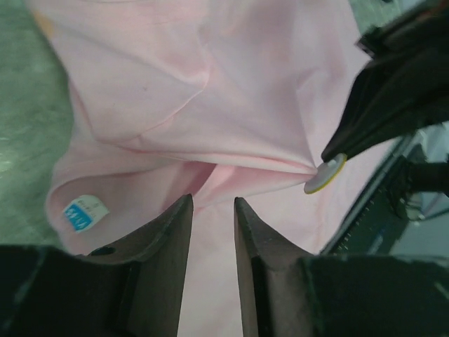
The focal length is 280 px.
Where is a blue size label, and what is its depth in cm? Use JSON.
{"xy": [83, 215], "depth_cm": 21.6}
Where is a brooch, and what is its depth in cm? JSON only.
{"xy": [324, 175], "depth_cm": 21.8}
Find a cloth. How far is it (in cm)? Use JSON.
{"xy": [176, 84], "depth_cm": 25.8}
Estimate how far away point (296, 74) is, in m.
0.378
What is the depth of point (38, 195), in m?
0.199
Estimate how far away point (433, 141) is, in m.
0.693
